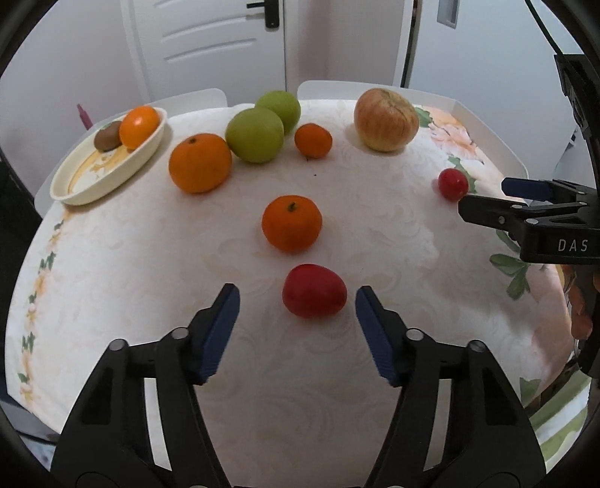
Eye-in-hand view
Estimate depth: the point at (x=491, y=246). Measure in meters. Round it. 0.15m
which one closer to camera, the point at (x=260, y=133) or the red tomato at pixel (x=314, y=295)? the red tomato at pixel (x=314, y=295)
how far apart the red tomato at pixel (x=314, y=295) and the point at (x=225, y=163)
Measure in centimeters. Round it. 13cm
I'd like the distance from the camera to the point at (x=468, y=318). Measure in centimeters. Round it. 12cm
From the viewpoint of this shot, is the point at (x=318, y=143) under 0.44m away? yes
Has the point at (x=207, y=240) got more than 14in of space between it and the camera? no
